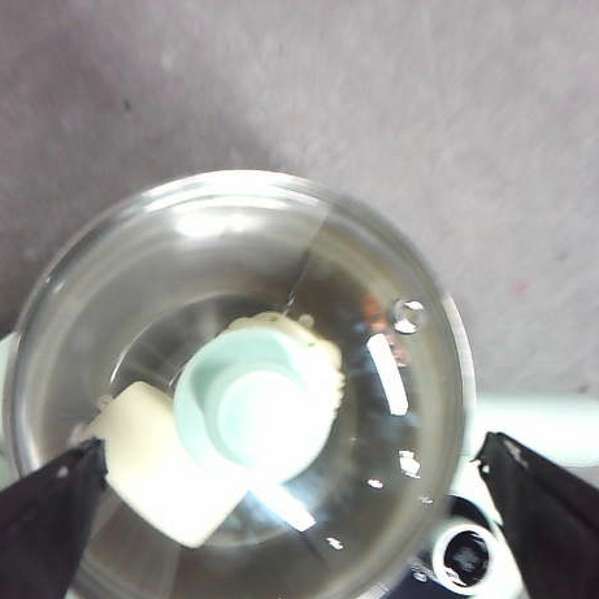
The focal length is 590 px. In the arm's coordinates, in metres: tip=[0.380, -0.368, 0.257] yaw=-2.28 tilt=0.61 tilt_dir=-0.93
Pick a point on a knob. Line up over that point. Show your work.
Knob: pixel (261, 403)
Going straight down, the gripper lands at: (279, 453)
Offset right in the picture ≈ -0.005 m
Offset up in the picture ≈ 0.013 m
Picture right, in the arm's axes = (cos(yaw), sin(yaw)) = (cos(-2.28), sin(-2.28)) = (-0.651, -0.759)
Picture up, in the arm's axes = (-sin(yaw), cos(yaw)) = (0.759, -0.651)
Move = offset right × picture right + offset up × picture up = -0.005 × (-0.651, -0.759) + 0.013 × (0.759, -0.651) = (0.013, -0.005) m
Goal = tip + move = (0.380, -0.368) + (0.013, -0.005) = (0.393, -0.373) m
Distance to move = √(0.013² + (-0.005)²) = 0.014 m
Lined up already (within 0.02 m)? 0.014 < 0.02, so yes
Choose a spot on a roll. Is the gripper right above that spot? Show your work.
Roll: pixel (151, 463)
Going straight down, the gripper lands at: (279, 453)
Offset right in the picture ≈ -0.039 m
Offset up in the picture ≈ -0.003 m
Picture right, in the arm's axes = (cos(yaw), sin(yaw)) = (cos(-2.28), sin(-2.28)) = (-0.651, -0.759)
Picture up, in the arm's axes = (-sin(yaw), cos(yaw)) = (0.759, -0.651)
Move = offset right × picture right + offset up × picture up = -0.039 × (-0.651, -0.759) + (-0.003) × (0.759, -0.651) = (0.023, 0.032) m
Goal = tip + move = (0.380, -0.368) + (0.023, 0.032) = (0.403, -0.336) m
Distance to move = √(0.023² + 0.032²) = 0.039 m
Lined up (within 0.02 m)? 0.039 ≥ 0.02, so no
